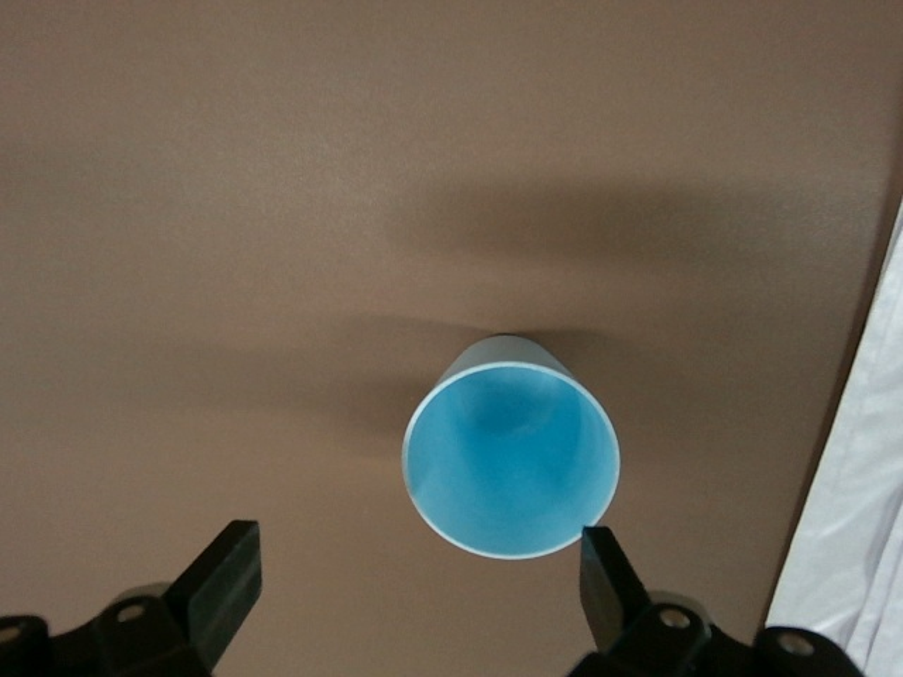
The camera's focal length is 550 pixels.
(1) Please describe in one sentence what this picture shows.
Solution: The picture shows a blue cup with a pale rim on a plain brown surface, with two black gripper fingers at the bottom and a white, wrinkled material along the right side.
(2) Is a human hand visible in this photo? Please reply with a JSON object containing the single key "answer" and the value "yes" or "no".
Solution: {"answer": "no"}
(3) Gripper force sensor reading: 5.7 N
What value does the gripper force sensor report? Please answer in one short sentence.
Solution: The gripper force sensor reports 5.7 N.
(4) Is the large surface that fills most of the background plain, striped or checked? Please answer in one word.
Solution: Plain
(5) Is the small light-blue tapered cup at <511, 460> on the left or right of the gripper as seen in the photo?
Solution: Right.
